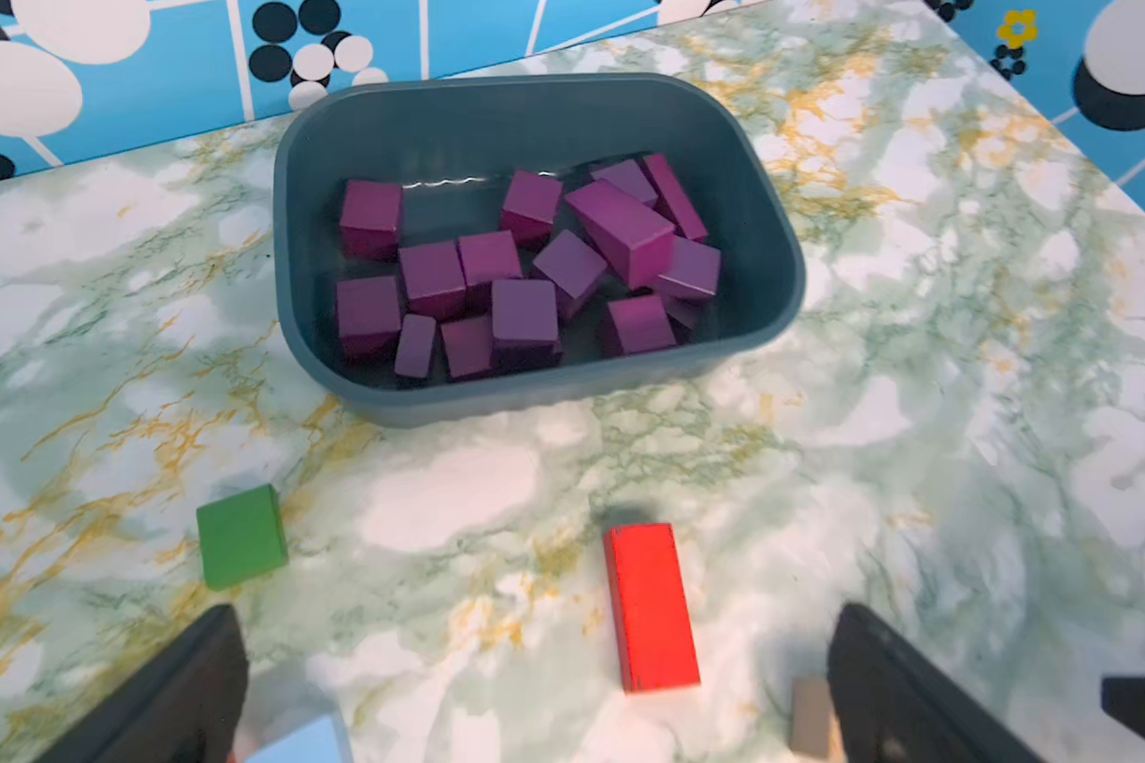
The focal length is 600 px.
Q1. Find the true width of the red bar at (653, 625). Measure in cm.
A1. 3.1 cm

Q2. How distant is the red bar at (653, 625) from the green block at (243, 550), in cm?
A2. 17.3 cm

